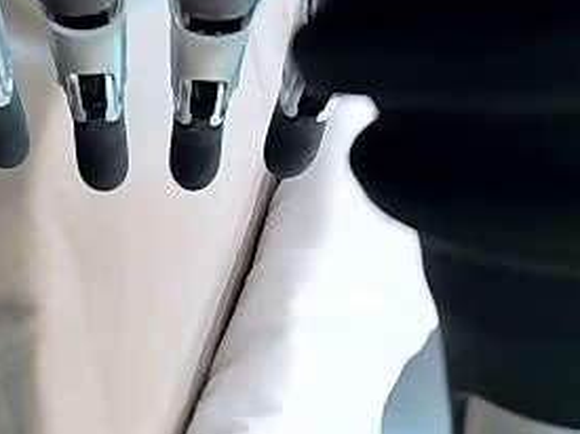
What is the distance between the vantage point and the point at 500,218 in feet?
0.203

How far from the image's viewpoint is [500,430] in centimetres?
7.4

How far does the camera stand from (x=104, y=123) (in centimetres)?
17.2

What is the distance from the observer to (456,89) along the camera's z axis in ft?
0.196

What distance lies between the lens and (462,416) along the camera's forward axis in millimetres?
78

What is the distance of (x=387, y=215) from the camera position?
0.233 feet

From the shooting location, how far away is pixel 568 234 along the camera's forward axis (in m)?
0.060

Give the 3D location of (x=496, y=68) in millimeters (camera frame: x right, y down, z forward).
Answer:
(16, -11, 57)

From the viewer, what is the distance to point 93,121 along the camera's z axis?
171mm

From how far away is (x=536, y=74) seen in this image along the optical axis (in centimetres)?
5.6
